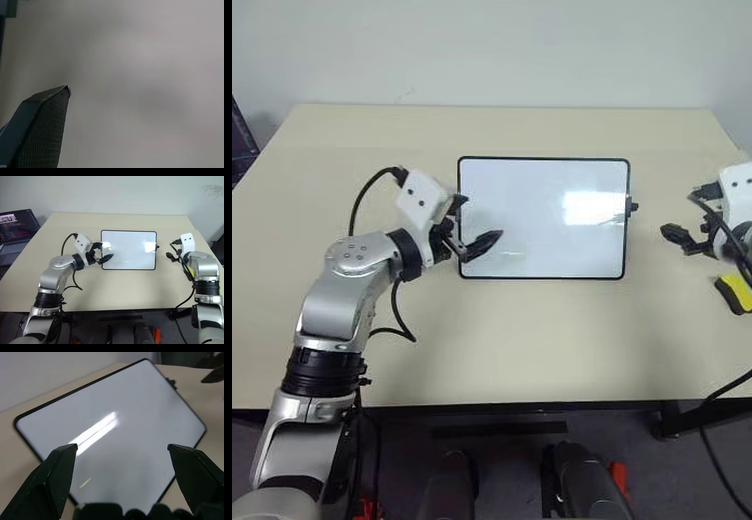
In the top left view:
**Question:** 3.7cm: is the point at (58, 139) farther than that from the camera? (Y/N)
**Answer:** Y

